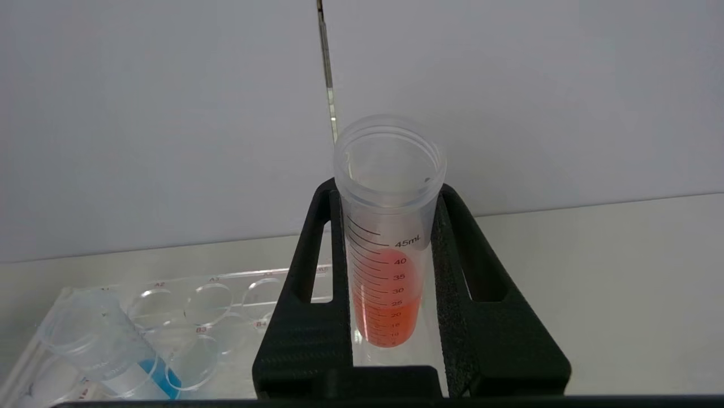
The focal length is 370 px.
**Question:** How much deeper does the point at 443,141 sit in the image than the point at 63,349? Tell me briefly.
**Answer:** Measured from the camera, the point at 443,141 sits behind the point at 63,349 by 5.6 in.

**Question:** Could you estimate how far the point at 558,59 is from the camera? Tell me briefly.
**Answer:** The distance between the lens and the point at 558,59 is 10.5 in.

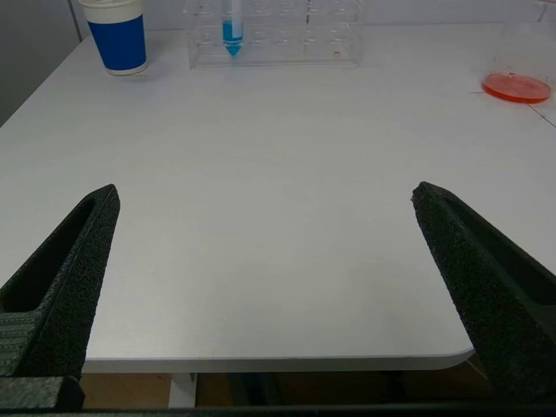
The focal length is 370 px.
**Question:** How much deeper does the point at 244,29 sit in the image than the point at 229,310? Tell me briefly.
**Answer:** Measured from the camera, the point at 244,29 sits behind the point at 229,310 by 11.2 in.

**Question:** Could you estimate how far the point at 39,19 is from the camera? Tell me briefly.
**Answer:** The distance between the lens and the point at 39,19 is 25.7 in.

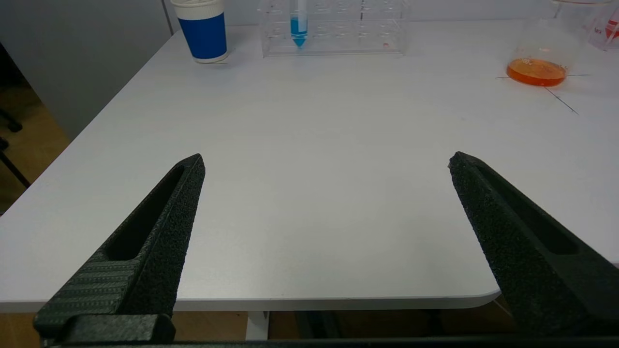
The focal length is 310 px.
**Question:** Could you estimate how far the point at 69,307 is from the camera? Tell me briefly.
**Answer:** The distance between the lens and the point at 69,307 is 2.5 in.

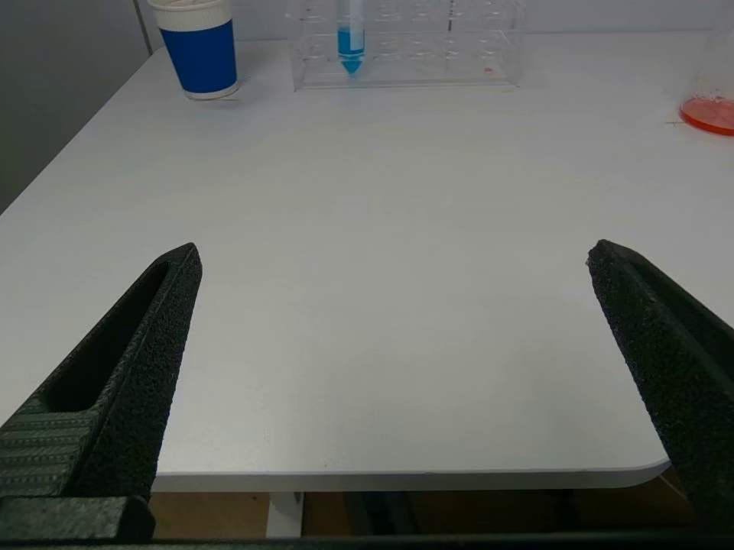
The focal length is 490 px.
**Question:** Could you estimate how far the point at 582,309 is from the camera? Tell me briefly.
**Answer:** The distance between the lens and the point at 582,309 is 11.1 in.

